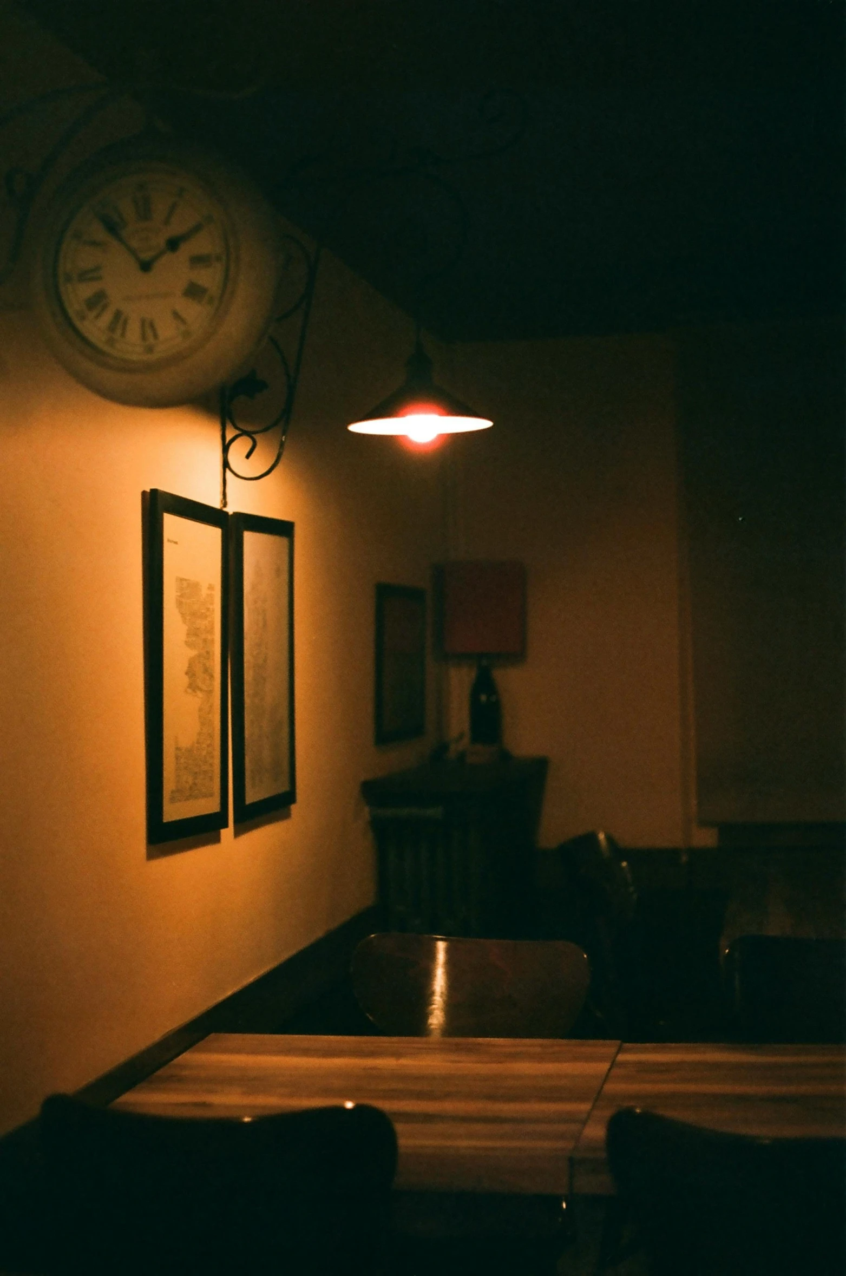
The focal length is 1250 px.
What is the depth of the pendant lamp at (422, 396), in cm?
278.1
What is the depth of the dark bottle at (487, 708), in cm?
542.2
